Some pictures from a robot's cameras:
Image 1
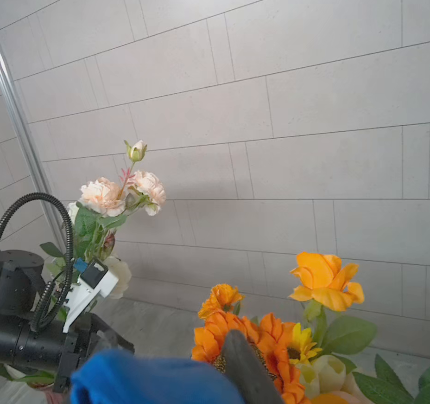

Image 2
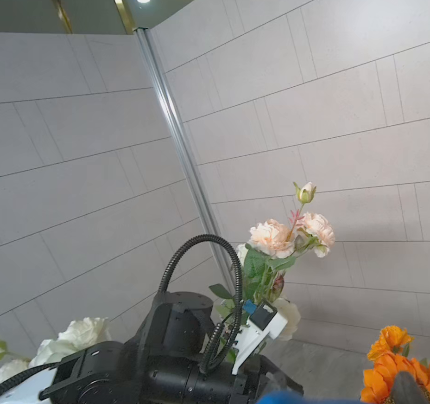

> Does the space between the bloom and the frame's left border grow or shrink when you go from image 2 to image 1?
shrink
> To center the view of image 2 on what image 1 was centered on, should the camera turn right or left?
right
